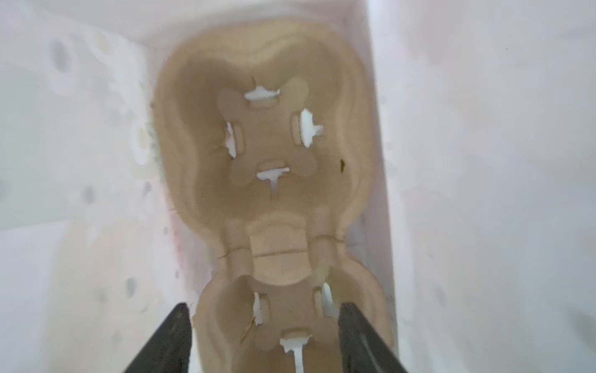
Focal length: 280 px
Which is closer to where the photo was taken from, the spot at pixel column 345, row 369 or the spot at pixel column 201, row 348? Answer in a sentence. The spot at pixel column 345, row 369 is in front.
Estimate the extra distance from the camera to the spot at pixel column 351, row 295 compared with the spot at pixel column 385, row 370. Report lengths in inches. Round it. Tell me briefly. by 3 inches
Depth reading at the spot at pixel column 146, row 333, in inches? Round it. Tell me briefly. 6 inches or so.
